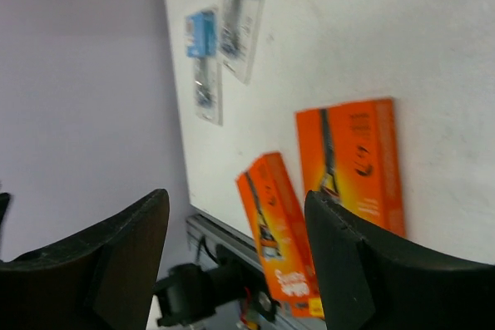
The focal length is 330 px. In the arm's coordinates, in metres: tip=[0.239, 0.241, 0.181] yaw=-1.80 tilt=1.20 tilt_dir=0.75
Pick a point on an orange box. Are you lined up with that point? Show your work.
Orange box: pixel (348, 149)
Spot straight below the gripper: (463, 143)
Error right in the picture ≈ -0.076 m
Error up in the picture ≈ -0.023 m
Picture right, in the arm's axes = (cos(yaw), sin(yaw)) = (cos(-1.80), sin(-1.80)) = (-0.227, -0.974)
Picture up, in the arm's axes = (-sin(yaw), cos(yaw)) = (0.974, -0.227)
Move = error right × picture right + error up × picture up = -0.076 × (-0.227, -0.974) + (-0.023) × (0.974, -0.227) = (-0.005, 0.079) m
Target = tip + move = (0.239, 0.241) + (-0.005, 0.079) = (0.234, 0.320) m
Length of the move = √((-0.005)² + 0.079²) = 0.079 m
Lined up (within 0.02 m)? 0.079 ≥ 0.02, so no
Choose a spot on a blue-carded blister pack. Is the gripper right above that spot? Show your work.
Blue-carded blister pack: pixel (200, 24)
Spot straight below the gripper: (463, 143)
Error right in the picture ≈ -0.417 m
Error up in the picture ≈ 0.090 m
Picture right, in the arm's axes = (cos(yaw), sin(yaw)) = (cos(-1.80), sin(-1.80)) = (-0.227, -0.974)
Picture up, in the arm's axes = (-sin(yaw), cos(yaw)) = (0.974, -0.227)
Move = error right × picture right + error up × picture up = -0.417 × (-0.227, -0.974) + 0.090 × (0.974, -0.227) = (0.182, 0.386) m
Target = tip + move = (0.239, 0.241) + (0.182, 0.386) = (0.421, 0.627) m
Length of the move = √(0.182² + 0.386²) = 0.427 m
Lined up (within 0.02 m)? 0.427 ≥ 0.02, so no
